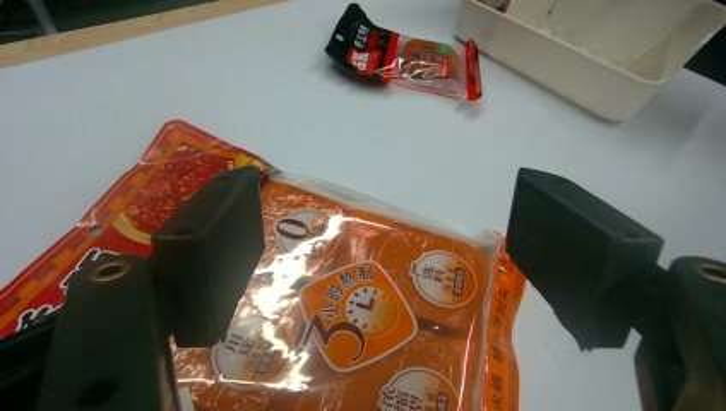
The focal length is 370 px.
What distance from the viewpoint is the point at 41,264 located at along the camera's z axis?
193 millimetres

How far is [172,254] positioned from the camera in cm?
7.1

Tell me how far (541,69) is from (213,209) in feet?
1.305

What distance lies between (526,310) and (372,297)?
10.2 cm

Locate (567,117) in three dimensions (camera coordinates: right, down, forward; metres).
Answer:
(0.205, -0.089, 0.371)

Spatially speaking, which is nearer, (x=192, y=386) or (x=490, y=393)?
(x=192, y=386)

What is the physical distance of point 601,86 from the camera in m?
0.350

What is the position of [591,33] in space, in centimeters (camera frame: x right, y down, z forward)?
(27.4, -20.7, 44.2)

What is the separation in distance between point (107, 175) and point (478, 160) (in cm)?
27.3

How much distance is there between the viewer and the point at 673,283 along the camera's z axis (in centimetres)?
6.5

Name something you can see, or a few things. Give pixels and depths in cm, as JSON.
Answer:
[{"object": "cream tray", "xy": [600, 77], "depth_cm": 34.6}, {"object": "large orange snack pack", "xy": [360, 300], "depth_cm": 19.0}, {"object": "small red-and-black packet", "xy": [408, 55], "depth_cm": 36.2}]

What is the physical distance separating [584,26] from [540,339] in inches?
16.07

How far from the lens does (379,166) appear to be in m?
0.285

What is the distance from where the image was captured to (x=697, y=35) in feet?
1.229

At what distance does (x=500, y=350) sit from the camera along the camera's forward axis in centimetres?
19.7

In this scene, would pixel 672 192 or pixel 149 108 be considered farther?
pixel 672 192

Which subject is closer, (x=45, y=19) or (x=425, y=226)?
(x=425, y=226)

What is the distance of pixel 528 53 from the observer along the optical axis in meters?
0.383
